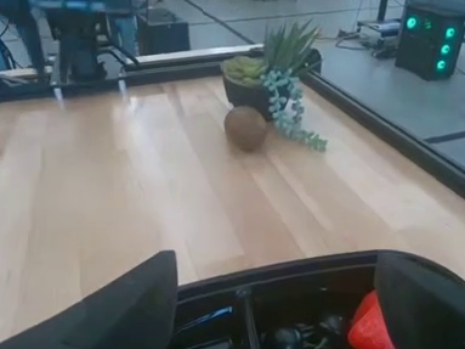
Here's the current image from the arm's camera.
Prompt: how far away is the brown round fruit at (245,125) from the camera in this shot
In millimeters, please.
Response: 483 millimeters

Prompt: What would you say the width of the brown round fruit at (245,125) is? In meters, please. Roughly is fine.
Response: 0.06 meters

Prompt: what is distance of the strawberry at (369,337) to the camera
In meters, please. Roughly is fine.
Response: 0.24 meters

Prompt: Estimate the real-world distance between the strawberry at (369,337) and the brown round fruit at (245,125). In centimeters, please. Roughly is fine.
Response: 31 centimeters

